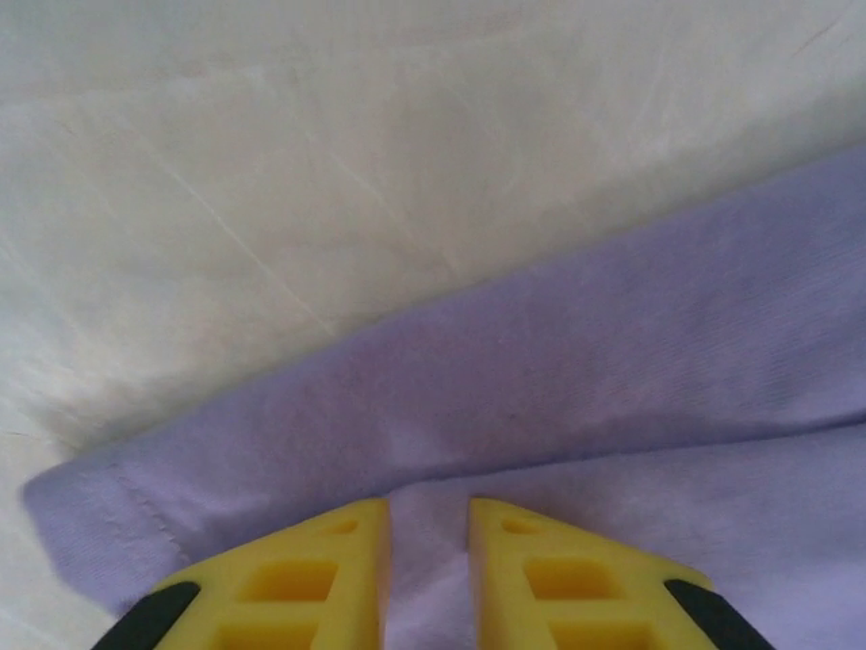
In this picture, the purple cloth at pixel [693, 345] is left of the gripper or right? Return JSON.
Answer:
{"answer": "right"}
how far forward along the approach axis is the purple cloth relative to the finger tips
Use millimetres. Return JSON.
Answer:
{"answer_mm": 12}
